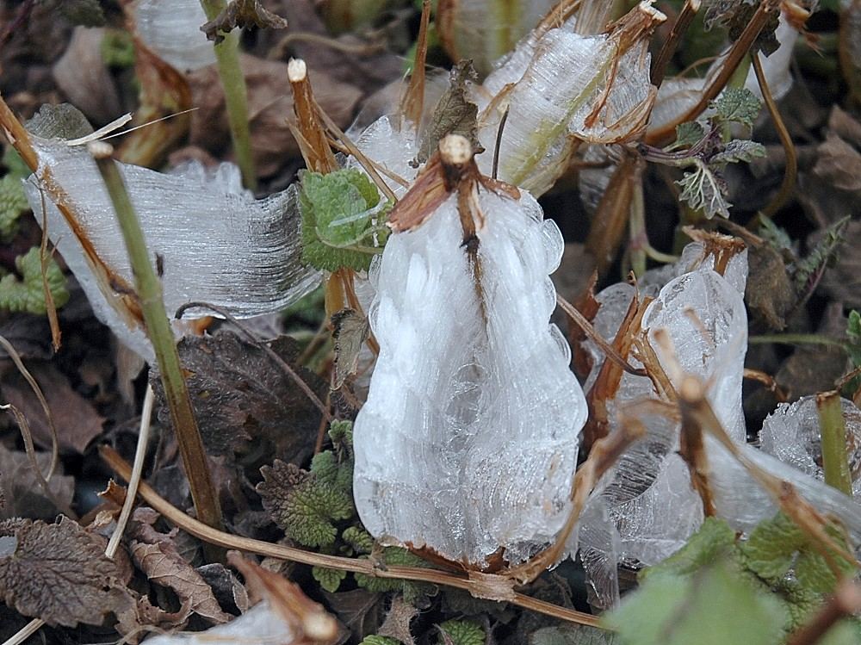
> How much is the width of the ice fan shape located at x=467, y=389?
~43 mm
> I need the length of the split stem located at x=161, y=344.
~91 mm
> how wide the split stem located at x=161, y=344 is?
~4 mm
> Which is the longer object end to end, the dried brown stem located at x=319, y=556 or the ice fan shape located at x=467, y=389?
the dried brown stem
> Q: distance between the ice fan shape located at x=467, y=389 and the dried brown stem located at x=319, y=556?
~52 mm
> Checking: how far is the dried brown stem located at x=319, y=556 from my camera right now?
~308 mm
